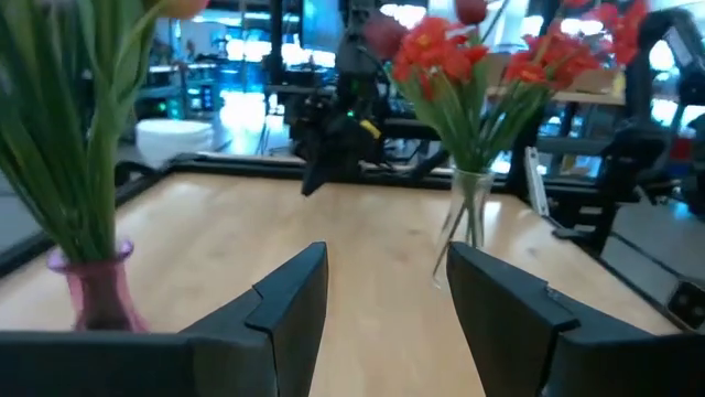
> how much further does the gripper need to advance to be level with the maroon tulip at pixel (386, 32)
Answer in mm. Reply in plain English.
Only counting the approach direction, the maroon tulip at pixel (386, 32) is forward of the fingertip plane by 290 mm.
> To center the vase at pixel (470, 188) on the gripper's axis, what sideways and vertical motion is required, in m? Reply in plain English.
To center the vase at pixel (470, 188) on the tool axis, the gripper moves 0.112 m to the right and 0.061 m down.
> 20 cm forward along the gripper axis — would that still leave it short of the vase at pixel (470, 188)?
Yes.
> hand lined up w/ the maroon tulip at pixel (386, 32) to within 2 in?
No.
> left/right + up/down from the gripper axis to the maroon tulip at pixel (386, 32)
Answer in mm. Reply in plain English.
The in-plane displacement from the gripper axis to the maroon tulip at pixel (386, 32) amounts to 19 mm to the right and 92 mm up.
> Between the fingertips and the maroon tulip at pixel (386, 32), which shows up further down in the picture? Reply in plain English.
The fingertips are further down in the picture.
